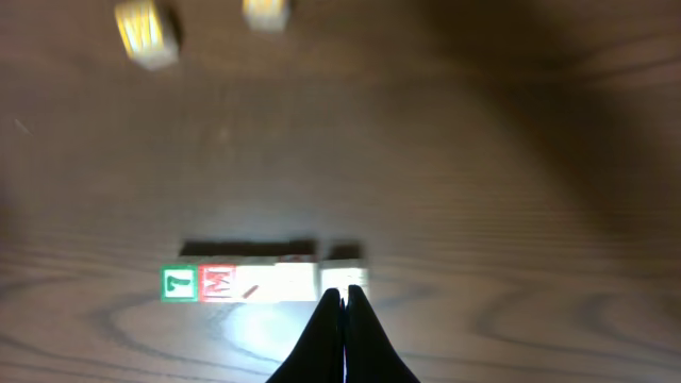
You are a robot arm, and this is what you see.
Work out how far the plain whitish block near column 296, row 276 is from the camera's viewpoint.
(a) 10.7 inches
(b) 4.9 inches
a
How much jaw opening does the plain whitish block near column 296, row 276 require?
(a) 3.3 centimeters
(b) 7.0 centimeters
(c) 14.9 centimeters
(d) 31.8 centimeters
a
